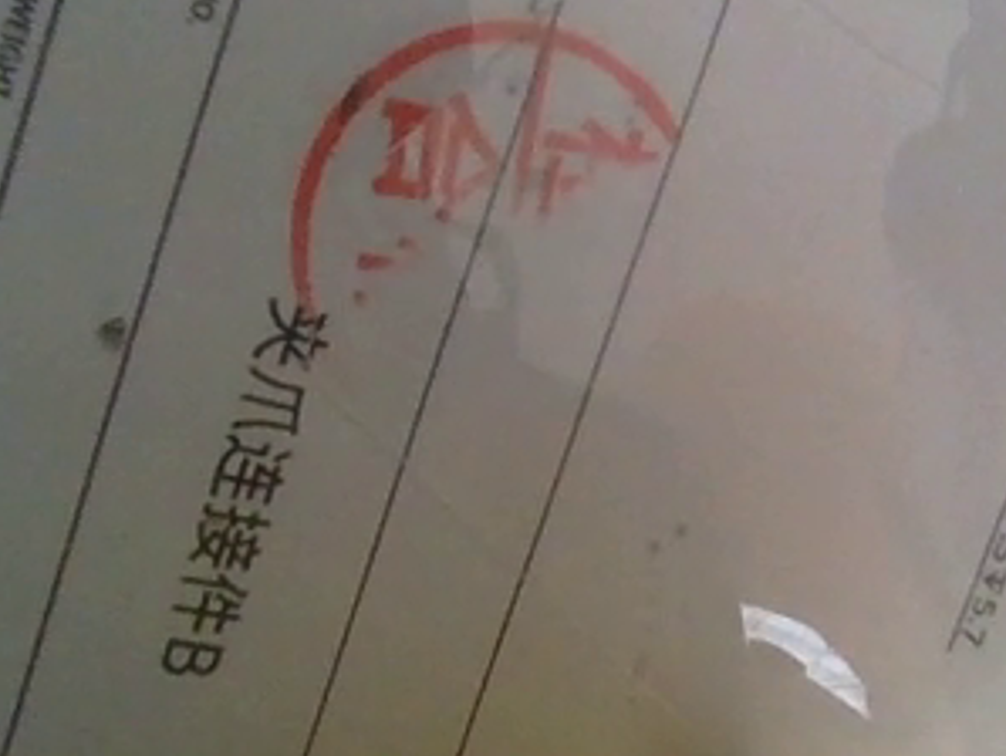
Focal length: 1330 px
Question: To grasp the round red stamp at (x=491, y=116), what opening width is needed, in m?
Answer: Close to 0.011 meters.

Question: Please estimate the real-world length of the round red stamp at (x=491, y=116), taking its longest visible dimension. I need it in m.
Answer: Estimated 0.020 meters.

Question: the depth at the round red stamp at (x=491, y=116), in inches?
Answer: Roughly 2.9 inches.

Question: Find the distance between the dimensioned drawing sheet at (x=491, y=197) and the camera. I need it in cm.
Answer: The dimensioned drawing sheet at (x=491, y=197) sits about 7.4 centimeters away.

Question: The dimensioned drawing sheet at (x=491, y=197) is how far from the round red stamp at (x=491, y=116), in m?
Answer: roughly 0.004 meters

